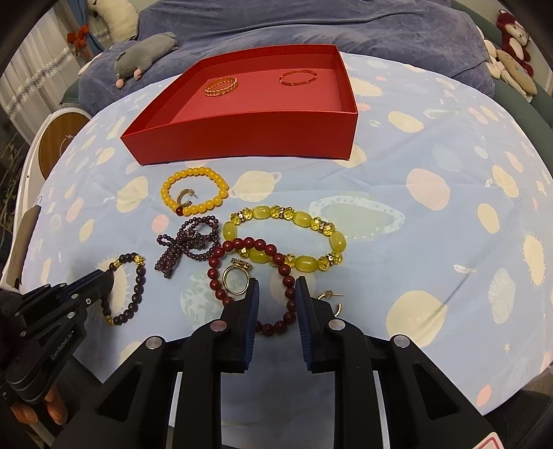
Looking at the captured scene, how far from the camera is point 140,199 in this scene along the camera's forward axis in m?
0.191

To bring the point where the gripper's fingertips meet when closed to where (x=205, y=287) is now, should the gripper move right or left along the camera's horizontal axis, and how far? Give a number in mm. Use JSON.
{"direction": "left", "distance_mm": 51}

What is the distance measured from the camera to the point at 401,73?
0.270m

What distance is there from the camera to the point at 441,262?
12.3cm

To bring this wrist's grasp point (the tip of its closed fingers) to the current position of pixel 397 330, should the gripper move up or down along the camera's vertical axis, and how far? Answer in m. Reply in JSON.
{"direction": "down", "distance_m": 0.025}

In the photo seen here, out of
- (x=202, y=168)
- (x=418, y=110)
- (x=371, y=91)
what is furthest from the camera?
(x=371, y=91)

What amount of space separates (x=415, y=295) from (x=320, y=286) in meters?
0.067

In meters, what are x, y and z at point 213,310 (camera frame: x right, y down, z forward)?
(-0.043, 0.053, 0.133)

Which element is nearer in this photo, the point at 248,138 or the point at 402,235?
the point at 402,235

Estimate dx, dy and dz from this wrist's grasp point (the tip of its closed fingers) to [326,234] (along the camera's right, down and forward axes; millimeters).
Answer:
(33, -35, 17)

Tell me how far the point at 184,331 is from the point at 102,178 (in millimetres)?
264

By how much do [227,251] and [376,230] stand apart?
4.20 inches

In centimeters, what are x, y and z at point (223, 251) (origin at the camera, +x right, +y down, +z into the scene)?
(-3.8, 1.3, 14.6)

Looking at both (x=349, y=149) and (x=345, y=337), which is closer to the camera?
(x=345, y=337)

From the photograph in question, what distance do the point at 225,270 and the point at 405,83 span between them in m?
0.391

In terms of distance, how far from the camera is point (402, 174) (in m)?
0.162

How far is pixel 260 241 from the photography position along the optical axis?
14.4cm

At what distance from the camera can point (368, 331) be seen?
0.113 m

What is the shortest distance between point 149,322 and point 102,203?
177mm

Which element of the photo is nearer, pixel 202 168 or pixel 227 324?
pixel 227 324

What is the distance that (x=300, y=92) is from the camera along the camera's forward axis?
0.241 m

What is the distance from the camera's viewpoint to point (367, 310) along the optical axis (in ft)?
0.393

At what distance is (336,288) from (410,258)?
59 mm

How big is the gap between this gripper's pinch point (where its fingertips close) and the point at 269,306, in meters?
0.012

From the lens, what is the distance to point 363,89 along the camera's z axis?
0.237 m

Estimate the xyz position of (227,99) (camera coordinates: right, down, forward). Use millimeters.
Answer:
(-72, -190, 258)

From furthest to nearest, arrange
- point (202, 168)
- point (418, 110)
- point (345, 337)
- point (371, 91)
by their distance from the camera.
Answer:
point (371, 91), point (418, 110), point (202, 168), point (345, 337)
